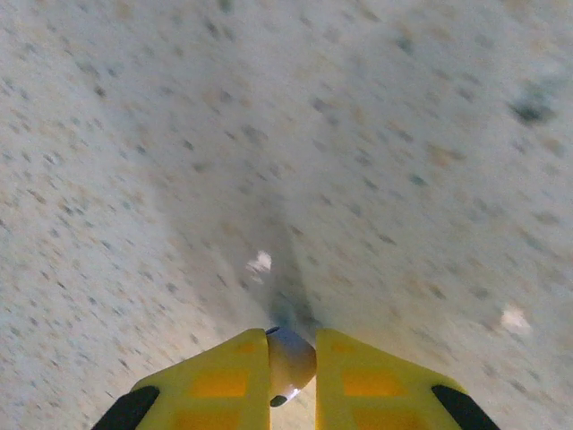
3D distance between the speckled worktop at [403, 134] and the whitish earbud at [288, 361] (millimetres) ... 58
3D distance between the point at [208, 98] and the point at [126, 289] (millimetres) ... 68
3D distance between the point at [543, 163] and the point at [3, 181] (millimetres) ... 148
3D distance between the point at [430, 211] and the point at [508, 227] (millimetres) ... 16
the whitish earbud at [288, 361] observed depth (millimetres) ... 85
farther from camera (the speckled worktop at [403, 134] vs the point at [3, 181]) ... point at [3, 181]
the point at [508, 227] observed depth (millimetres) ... 72
